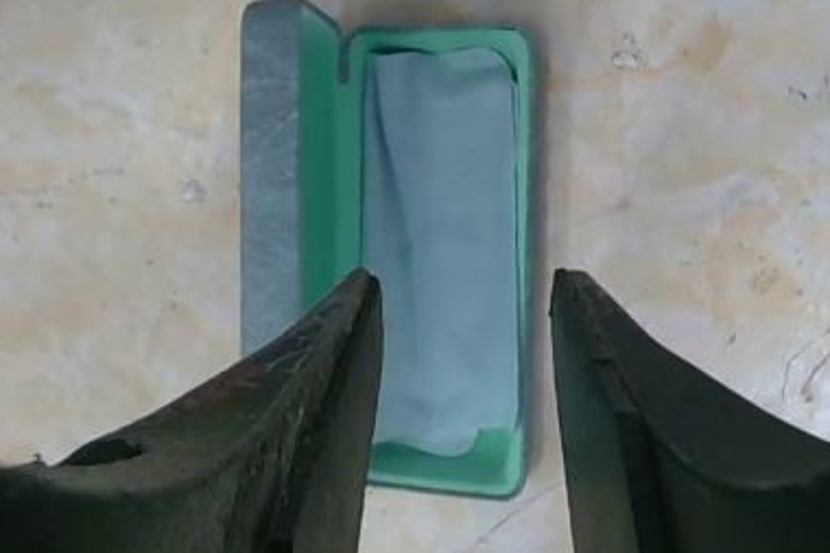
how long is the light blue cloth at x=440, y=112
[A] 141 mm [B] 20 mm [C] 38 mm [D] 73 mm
[A] 141 mm

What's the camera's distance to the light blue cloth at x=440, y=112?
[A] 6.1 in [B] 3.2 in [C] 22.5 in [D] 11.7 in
[D] 11.7 in

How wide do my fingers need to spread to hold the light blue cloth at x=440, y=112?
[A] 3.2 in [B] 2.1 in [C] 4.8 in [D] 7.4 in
[B] 2.1 in

